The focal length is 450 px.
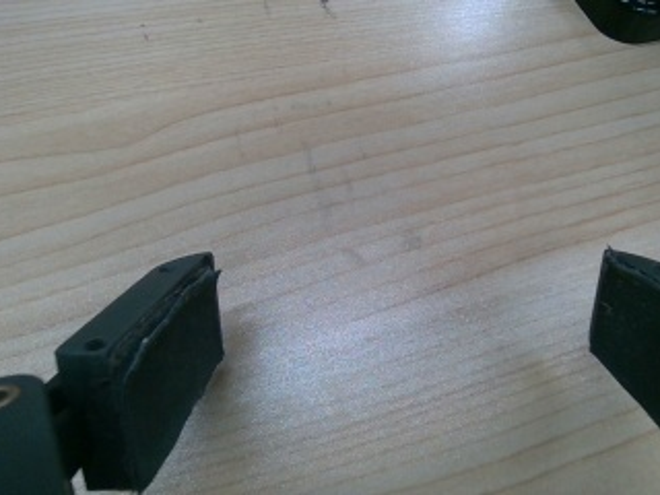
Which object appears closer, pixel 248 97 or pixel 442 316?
pixel 442 316

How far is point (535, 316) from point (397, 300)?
1.44 inches

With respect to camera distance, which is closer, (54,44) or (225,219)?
(225,219)

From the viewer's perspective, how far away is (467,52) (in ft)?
0.510

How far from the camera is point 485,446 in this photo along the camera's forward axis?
0.101 metres

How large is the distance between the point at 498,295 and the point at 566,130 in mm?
65

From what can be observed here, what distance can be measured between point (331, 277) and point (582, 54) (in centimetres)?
12.5

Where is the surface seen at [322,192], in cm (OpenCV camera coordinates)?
(-0.2, -1.6, 13.1)

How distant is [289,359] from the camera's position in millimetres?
110

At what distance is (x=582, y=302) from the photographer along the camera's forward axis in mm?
115

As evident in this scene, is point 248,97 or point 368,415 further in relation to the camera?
point 248,97

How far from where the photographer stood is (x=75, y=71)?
0.150 meters

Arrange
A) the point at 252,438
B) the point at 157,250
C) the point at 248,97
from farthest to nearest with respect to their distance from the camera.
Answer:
1. the point at 248,97
2. the point at 157,250
3. the point at 252,438

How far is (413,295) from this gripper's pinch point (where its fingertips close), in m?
0.008

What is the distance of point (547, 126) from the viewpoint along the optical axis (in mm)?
141

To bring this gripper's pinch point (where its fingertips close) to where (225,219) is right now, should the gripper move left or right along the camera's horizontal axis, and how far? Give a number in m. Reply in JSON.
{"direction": "left", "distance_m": 0.046}

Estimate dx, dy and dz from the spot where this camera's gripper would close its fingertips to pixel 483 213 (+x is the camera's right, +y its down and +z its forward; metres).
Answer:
(0.028, -0.017, 0.015)

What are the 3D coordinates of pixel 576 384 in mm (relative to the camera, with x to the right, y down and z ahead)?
(61, 34, 106)

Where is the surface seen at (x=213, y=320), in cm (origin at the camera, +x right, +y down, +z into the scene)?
(-2.2, 1.4, 8.8)

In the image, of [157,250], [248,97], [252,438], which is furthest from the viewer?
[248,97]

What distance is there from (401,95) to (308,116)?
0.104ft

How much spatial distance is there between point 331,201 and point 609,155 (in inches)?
3.55

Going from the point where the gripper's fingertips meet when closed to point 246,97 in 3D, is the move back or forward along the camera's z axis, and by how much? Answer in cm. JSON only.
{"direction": "forward", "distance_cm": 3.3}

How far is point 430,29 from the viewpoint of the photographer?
16.0 centimetres

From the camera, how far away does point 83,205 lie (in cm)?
12.9

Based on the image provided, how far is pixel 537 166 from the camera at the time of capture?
0.441 feet

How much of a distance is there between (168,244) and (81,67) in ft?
0.244
